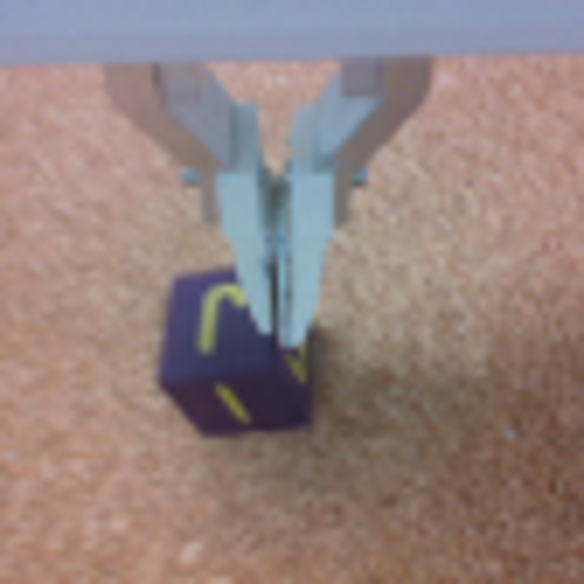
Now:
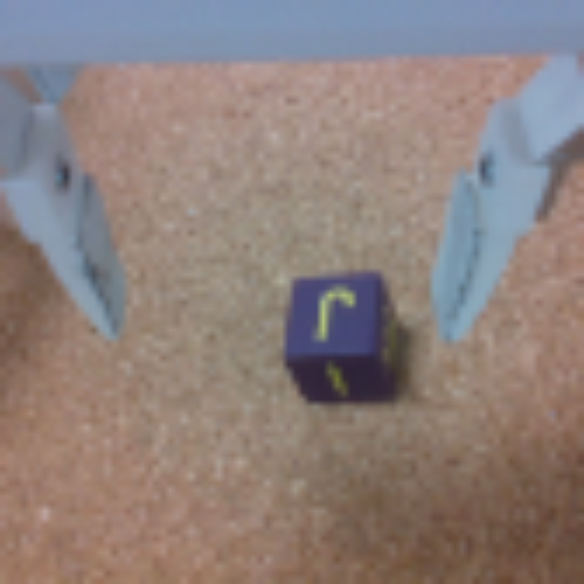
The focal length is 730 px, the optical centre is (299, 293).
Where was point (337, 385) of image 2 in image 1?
[234, 411]
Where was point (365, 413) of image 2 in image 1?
[276, 443]
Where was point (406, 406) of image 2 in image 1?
[328, 430]
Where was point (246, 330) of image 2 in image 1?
[131, 350]
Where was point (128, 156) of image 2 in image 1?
out of view
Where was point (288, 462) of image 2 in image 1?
[179, 517]
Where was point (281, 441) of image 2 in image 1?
[171, 489]
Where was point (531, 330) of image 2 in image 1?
[478, 322]
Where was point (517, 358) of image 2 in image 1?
[463, 358]
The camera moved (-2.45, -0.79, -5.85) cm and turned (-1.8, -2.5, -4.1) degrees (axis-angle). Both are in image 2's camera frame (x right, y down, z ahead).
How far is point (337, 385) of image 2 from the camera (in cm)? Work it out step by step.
Same point in image 1: (234, 411)
Lens distortion: small
Corrected for the turn = (234, 411) rotated by (1.8, 2.5, 4.1) degrees = (259, 383)
Disparity in x = 259 - 337 = -78 px
Pixels from centre = 259 - 299 = -40 px
Depth = (focal length · move right - pixels from centre · move ahead) / disparity = (730 · (-2.45) - (-40) · (-5.85)) / (-78) = (-1788.5 - 234) / (-78) = -2022.5 / (-78) = 25.9 cm
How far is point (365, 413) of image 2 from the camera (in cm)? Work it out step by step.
Same point in image 1: (276, 443)
Lens distortion: small
Corrected for the turn = (276, 443) rotated by (1.8, 2.5, 4.1) degrees = (298, 418)
Disparity in x = 298 - 365 = -67 px
Pixels from centre = 298 - 299 = -1 px
Depth = (focal length · move right - pixels from centre · move ahead) / disparity = (730 · (-2.45) - (-1) · (-5.85)) / (-67) = (-1788.5 - 5.85) / (-67) = -1794.35 / (-67) = 26.8 cm
